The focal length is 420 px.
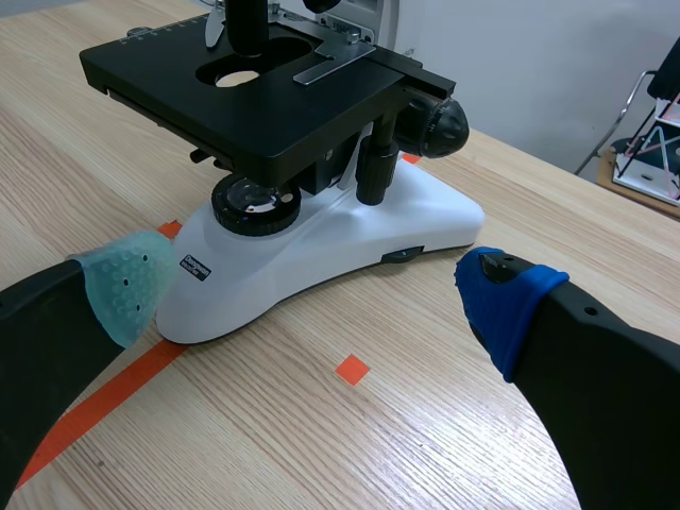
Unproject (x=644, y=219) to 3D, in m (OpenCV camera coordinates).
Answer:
(0.352, -0.040, 0.485)

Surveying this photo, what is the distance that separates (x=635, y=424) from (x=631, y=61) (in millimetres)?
1391

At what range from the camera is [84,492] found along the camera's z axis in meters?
0.246

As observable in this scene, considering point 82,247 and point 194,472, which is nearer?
point 194,472

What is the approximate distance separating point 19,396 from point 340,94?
185mm

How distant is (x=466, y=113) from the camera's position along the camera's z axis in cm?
136.0

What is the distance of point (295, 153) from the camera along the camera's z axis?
0.608ft

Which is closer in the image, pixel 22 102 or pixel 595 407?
pixel 595 407

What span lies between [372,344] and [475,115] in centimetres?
122.0

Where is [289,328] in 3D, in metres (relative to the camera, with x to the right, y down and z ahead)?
(-0.046, 0.061, 0.336)

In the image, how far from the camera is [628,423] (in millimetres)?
69

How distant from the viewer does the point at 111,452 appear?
0.858 feet

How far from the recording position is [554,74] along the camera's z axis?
1.205m

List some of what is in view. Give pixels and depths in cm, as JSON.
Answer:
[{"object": "microscope", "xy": [309, 213], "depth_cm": 32.2}]

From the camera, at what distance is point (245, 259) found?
0.296m

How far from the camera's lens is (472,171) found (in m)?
0.512

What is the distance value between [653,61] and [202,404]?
1382 mm

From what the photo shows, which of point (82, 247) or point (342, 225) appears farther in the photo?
point (82, 247)
